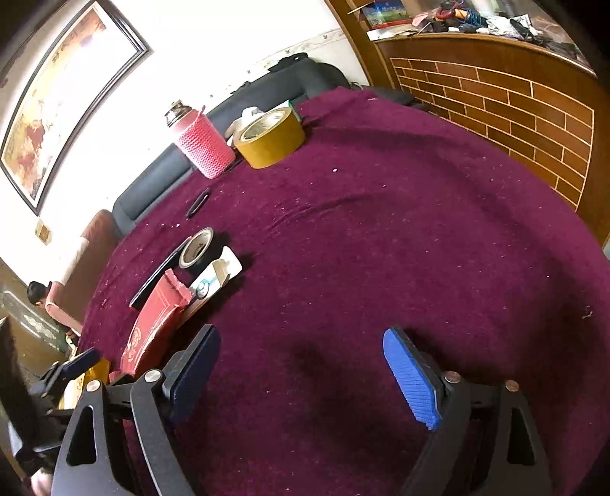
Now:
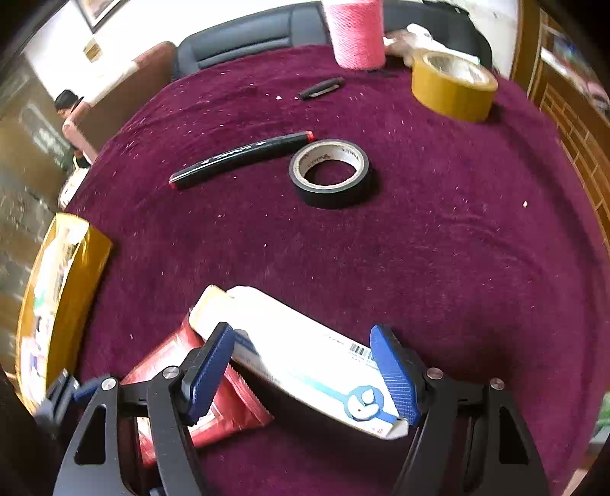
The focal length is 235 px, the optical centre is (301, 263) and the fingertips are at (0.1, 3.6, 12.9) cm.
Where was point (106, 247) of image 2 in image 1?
[106, 364]
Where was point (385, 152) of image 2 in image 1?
[233, 219]
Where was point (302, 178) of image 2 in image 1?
[184, 263]
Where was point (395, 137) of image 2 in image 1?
[238, 205]
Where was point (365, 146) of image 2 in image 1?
[222, 224]
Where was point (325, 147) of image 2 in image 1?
[196, 239]
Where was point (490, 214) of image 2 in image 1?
[302, 200]
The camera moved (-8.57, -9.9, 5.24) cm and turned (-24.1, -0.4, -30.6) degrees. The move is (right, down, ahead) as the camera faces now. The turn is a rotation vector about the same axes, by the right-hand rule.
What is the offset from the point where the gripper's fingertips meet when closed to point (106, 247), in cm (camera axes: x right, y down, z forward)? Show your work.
In image 1: (106, 364)
Lens distortion: significant, but it mostly cancels in the depth
Without the rotation = (106, 364) rotated by (24.1, 0.4, 30.6) degrees = (110, 154)
Disparity in y = 154 - 247 = -93 px
Pixels from centre = 154 - 263 = -109 px
Depth = (focal length · move down - pixels from centre · move ahead) / disparity = (235 · (-9.9) - (-109) · 5.24) / (-93) = (-2326.5 - (-571.16)) / (-93) = -1755.34 / (-93) = 18.9 cm
Right of the camera ≈ -21.2 cm
Down from the camera ≈ -1.7 cm
Offset = (right, down, depth) - fingertips = (-21.2, -1.7, 18.9) - (0.1, 3.6, 12.9) = (-21.3, -5.3, 6.0) cm
Would closing now pinch that exact spot? no
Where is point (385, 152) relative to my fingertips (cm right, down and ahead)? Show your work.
In image 1: (233, 219)
Lens distortion: too large to triangulate
Estimated depth ≈ 17.2 cm
Right of the camera ≈ 7.1 cm
Down from the camera ≈ -9.3 cm
Offset = (right, down, depth) - fingertips = (7.1, -9.3, 17.2) - (0.1, 3.6, 12.9) = (7.0, -12.9, 4.3) cm
Would closing now pinch that exact spot? no
